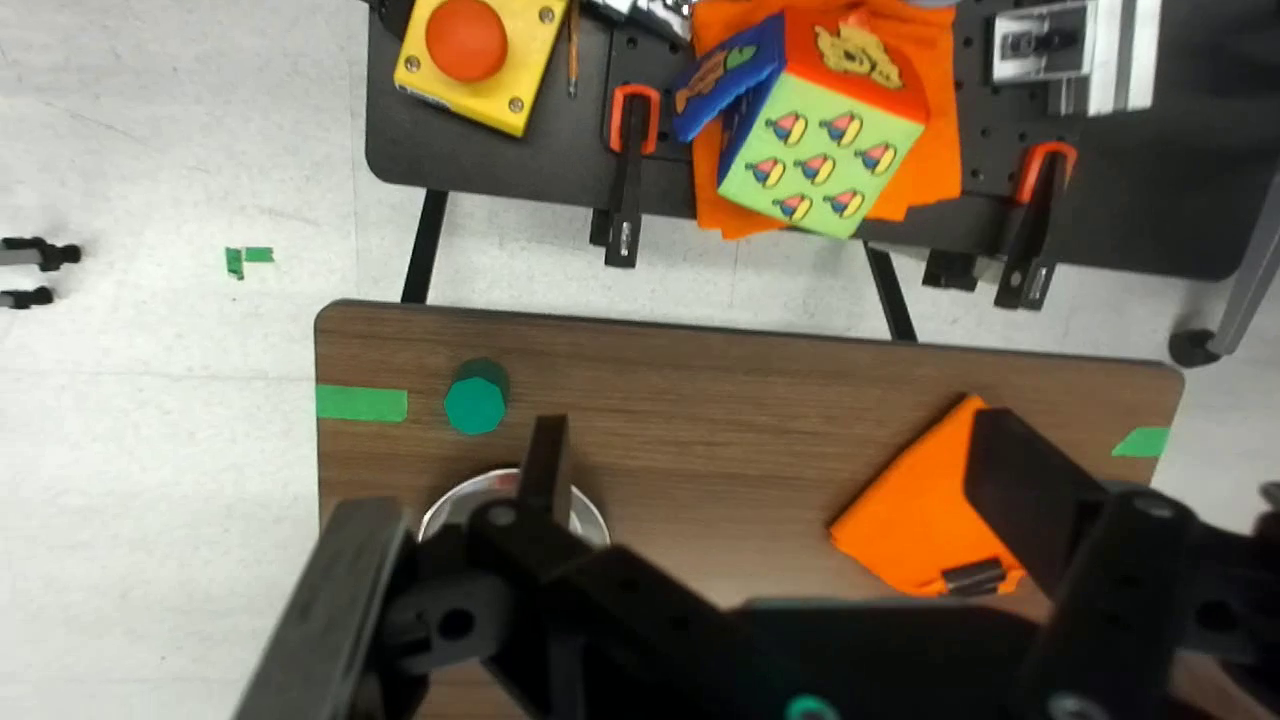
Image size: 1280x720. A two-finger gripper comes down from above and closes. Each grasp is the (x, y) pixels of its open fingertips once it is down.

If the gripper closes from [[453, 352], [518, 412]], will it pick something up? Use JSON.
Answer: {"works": true}

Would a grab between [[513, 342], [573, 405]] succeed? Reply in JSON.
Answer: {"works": false, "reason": "misses"}

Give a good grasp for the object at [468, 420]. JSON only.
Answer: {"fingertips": [[438, 373], [522, 401]]}

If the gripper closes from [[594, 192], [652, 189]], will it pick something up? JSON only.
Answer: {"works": true}

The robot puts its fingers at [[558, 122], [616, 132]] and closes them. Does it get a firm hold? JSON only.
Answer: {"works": false, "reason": "finger_hits_object"}

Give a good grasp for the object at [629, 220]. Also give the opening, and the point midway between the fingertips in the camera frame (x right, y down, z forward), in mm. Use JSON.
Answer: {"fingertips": [[597, 171], [655, 178]], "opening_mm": 36, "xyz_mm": [-9, -116, 455]}

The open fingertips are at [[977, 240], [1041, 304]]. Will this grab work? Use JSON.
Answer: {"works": true}

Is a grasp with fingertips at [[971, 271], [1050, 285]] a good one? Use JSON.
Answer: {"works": true}

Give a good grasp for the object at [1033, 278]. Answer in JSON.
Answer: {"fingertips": [[1003, 152], [1071, 190]]}

